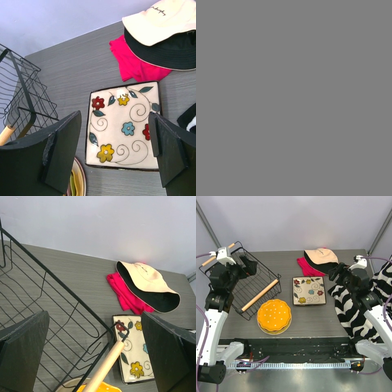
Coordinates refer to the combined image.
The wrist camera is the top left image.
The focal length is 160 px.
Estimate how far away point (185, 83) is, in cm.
41.4
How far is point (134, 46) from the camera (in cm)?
49.5
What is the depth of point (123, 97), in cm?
43.4
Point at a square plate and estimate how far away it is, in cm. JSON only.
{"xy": [123, 127], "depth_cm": 41.0}
